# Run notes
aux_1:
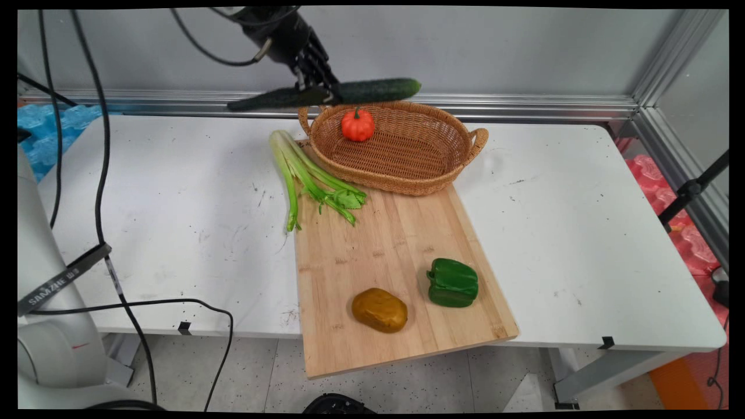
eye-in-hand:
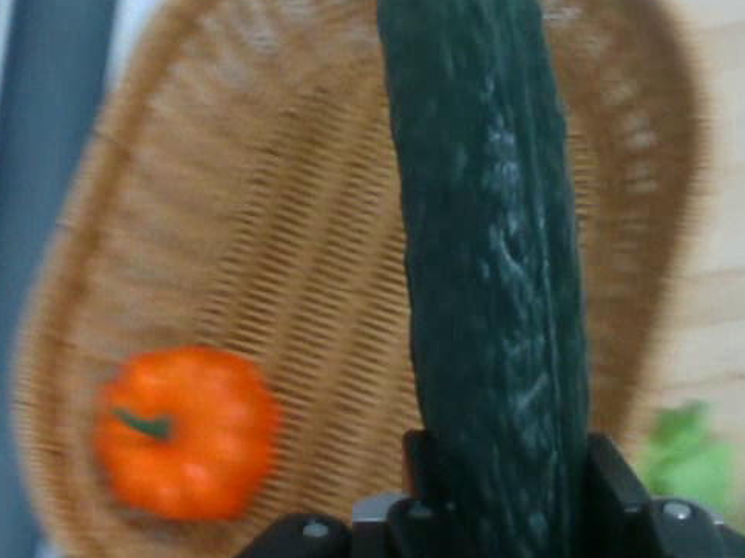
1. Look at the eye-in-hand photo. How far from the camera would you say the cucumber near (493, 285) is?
The camera sees the cucumber near (493, 285) at a depth of 0.15 m.
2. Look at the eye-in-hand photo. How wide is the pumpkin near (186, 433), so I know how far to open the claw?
The real-world width of the pumpkin near (186, 433) is close to 0.08 m.
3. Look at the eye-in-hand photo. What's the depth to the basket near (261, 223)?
The distance between the lens and the basket near (261, 223) is 0.48 m.
